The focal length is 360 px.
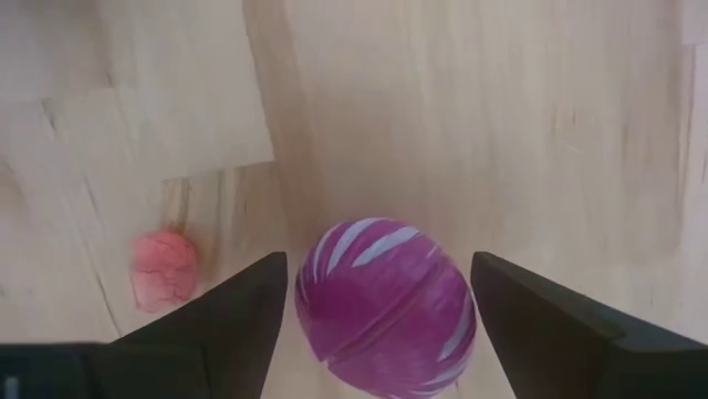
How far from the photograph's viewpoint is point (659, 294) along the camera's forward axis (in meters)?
0.138

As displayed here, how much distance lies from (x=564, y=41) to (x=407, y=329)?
106 millimetres

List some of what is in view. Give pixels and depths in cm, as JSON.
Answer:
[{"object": "magenta-purple ball", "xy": [381, 305], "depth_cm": 9.5}]

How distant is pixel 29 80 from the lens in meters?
0.121

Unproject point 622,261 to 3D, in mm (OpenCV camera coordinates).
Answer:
(103, 22, 135)

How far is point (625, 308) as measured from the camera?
0.139m

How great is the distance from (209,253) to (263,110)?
5.7cm

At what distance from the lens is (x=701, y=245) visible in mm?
134

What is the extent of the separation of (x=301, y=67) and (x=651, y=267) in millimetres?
150

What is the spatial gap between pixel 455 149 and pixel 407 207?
0.027m

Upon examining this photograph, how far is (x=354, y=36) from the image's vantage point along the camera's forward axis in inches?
4.64

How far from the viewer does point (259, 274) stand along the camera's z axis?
0.087 m

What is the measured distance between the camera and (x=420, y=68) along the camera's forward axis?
0.394 ft

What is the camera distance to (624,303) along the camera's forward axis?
0.139 meters

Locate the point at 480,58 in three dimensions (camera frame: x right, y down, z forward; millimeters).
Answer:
(43, -48, 119)
